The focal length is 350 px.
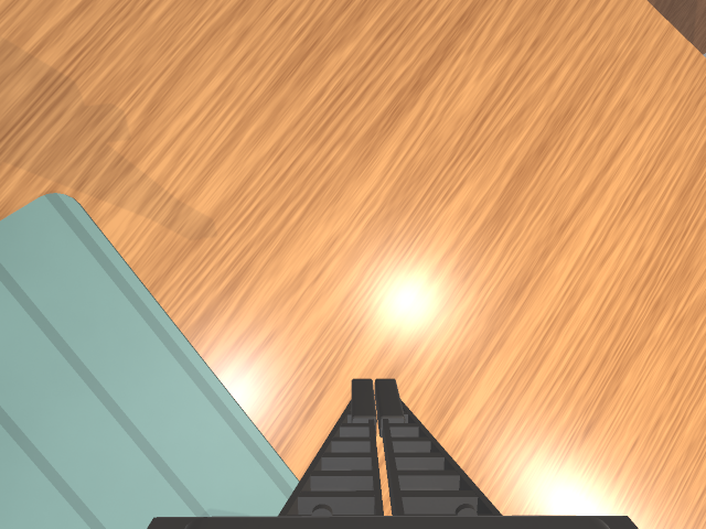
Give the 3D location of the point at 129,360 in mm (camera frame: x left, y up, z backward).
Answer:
(141, -61, -219)

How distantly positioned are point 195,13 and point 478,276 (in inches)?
10.62

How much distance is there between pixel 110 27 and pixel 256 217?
153 millimetres

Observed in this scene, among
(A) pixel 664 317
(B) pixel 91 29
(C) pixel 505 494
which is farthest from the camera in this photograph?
(A) pixel 664 317

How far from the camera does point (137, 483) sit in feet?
0.715

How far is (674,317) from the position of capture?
291 millimetres

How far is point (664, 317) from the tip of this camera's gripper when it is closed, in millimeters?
283

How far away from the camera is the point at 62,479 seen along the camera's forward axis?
211mm

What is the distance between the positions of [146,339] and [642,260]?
1.252 ft

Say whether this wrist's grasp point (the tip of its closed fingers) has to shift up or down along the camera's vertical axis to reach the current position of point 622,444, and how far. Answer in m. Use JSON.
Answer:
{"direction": "down", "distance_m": 0.089}

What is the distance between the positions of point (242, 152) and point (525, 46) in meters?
0.236

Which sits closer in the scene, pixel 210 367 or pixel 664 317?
pixel 210 367

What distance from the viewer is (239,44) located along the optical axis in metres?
0.238

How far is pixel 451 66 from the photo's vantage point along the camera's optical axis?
26.4cm

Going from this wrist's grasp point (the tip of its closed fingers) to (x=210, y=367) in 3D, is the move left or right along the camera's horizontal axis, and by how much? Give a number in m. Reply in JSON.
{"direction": "left", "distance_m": 0.104}

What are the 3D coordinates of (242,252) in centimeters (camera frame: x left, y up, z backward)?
(7.5, 0.8, -23.4)

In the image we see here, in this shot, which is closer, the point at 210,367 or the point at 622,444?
the point at 210,367

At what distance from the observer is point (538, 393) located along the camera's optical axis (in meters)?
0.268

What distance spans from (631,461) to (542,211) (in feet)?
0.707

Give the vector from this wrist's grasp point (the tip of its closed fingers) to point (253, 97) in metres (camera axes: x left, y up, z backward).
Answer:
(0.078, 0.171, -0.079)

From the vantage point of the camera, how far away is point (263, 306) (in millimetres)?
235

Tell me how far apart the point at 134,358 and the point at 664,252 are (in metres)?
0.413

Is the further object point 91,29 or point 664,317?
point 664,317

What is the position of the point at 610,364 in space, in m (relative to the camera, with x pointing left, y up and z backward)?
(-0.208, -0.081, -0.280)

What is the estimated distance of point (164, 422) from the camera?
22.1cm

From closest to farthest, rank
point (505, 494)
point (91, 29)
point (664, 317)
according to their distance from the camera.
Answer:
point (91, 29), point (505, 494), point (664, 317)

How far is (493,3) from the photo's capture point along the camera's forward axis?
0.271 meters
